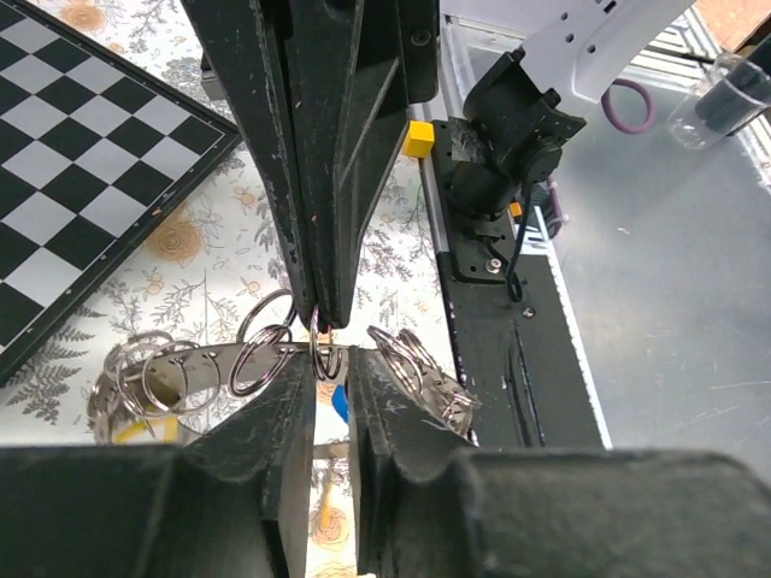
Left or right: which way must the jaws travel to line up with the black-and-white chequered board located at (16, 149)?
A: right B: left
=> B
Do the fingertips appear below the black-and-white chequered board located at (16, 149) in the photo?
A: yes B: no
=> A
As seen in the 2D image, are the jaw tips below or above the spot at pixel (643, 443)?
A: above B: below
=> A
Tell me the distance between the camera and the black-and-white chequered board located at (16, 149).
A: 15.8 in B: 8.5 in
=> A
